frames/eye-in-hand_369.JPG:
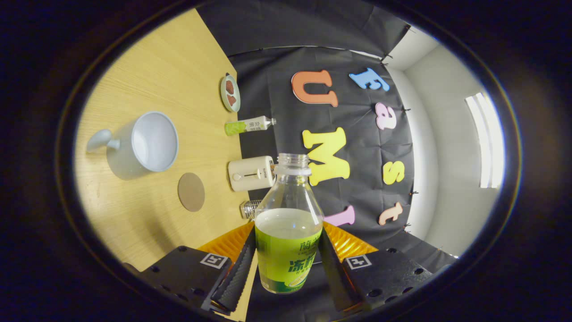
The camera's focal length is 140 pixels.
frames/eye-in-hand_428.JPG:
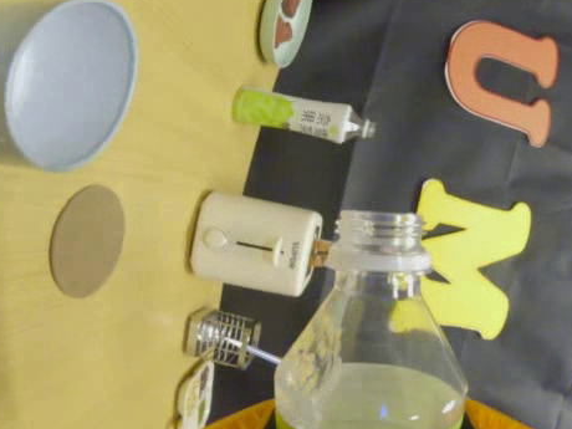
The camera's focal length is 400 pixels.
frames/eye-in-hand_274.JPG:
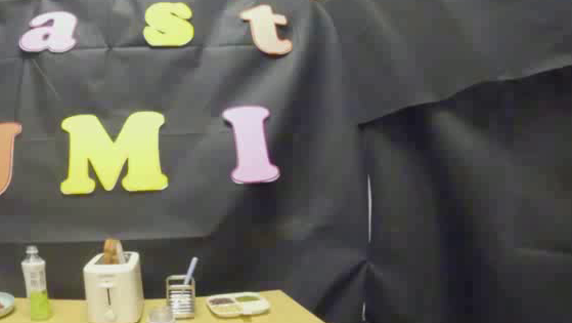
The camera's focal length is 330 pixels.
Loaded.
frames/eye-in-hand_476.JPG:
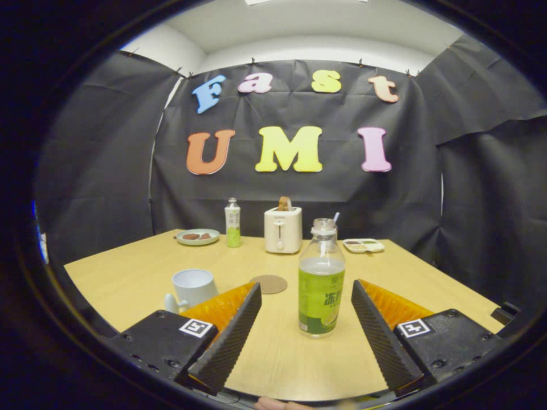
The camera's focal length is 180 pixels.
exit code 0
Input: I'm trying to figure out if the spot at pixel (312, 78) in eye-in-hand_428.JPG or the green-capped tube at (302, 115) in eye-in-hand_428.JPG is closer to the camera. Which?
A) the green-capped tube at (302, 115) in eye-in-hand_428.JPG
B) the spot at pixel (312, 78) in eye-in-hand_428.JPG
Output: A
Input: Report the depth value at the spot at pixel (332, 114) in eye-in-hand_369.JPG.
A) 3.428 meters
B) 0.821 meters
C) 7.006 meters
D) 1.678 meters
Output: B
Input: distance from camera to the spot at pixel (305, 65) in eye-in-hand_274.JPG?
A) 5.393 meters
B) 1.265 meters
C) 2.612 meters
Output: B
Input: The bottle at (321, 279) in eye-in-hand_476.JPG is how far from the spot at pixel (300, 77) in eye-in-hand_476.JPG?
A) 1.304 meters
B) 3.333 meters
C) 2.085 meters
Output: A
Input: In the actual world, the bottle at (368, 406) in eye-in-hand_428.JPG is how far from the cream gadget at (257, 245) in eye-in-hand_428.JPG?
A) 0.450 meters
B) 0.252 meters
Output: A
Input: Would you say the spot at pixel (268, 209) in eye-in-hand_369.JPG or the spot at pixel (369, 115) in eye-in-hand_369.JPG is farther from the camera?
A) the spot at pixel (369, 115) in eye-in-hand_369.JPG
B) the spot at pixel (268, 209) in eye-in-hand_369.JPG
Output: A
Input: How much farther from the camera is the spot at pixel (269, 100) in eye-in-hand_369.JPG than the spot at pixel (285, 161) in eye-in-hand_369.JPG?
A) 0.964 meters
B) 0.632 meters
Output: B
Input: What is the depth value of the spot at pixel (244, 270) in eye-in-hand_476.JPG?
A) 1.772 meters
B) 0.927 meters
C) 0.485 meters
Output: C
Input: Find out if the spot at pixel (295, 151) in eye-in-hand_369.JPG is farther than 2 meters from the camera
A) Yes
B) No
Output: B
